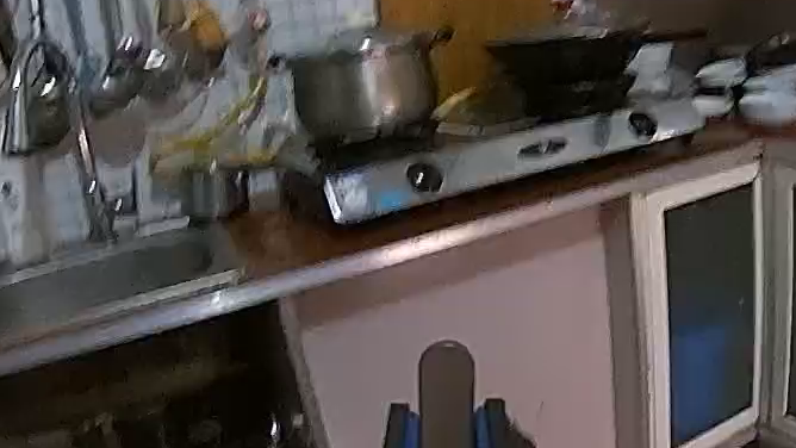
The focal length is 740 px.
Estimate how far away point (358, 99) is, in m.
1.15
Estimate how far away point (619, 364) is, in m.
1.30
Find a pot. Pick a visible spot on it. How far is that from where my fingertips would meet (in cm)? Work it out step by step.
Where the fingertips would meet: pixel (447, 433), depth ≈ 12.9 cm
Pot: pixel (368, 85), depth ≈ 113.8 cm
Ahead = object depth - fingertip depth = 113.8 - 12.9 = 100.9 cm
Right of the fingertips ≈ -11.5 cm
Down from the fingertips ≈ -26.5 cm
Total distance = √(ahead² + right² + down²) = √(100.9² + (-11.5)² + (-26.5)²) = 105.0 cm
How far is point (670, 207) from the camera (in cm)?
121.2
